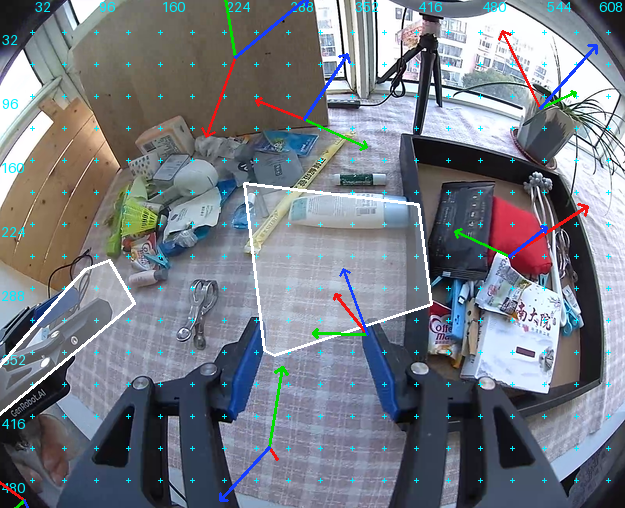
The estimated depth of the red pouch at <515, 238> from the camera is nineteen centimetres.
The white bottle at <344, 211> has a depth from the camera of twenty-seven centimetres.
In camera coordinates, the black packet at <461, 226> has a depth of twenty-four centimetres.
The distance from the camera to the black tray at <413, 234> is twenty-three centimetres.
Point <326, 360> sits twenty-three centimetres from the camera.
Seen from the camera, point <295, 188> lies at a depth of thirty-one centimetres.
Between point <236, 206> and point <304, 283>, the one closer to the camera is point <304, 283>.
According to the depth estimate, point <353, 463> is eighteen centimetres from the camera.
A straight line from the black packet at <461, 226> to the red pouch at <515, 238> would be seven centimetres long.
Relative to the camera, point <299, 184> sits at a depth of thirty-two centimetres.
